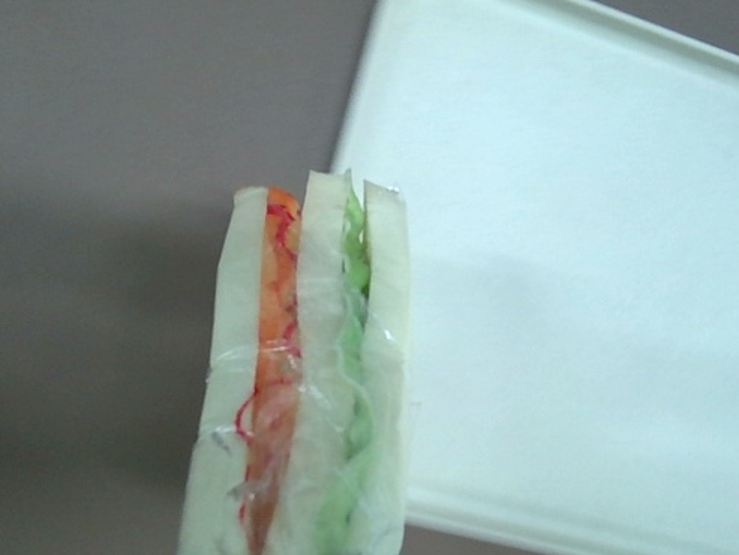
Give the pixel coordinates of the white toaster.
This photo doesn't show any white toaster.
The spot at column 511, row 384 is how far from the camera? A rough figure will do.
298 millimeters
What's the front-to-back distance from the spot at column 311, row 476 to the spot at column 453, row 36, relative to the camera? A rough figure will do.
181 millimeters
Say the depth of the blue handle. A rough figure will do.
I don't see a blue handle.
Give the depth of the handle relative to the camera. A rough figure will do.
I can't answer that: there isn't a handle in the photo.
Locate a sandwich and estimate the distance from the camera (millimetres).
column 303, row 429, 103 millimeters
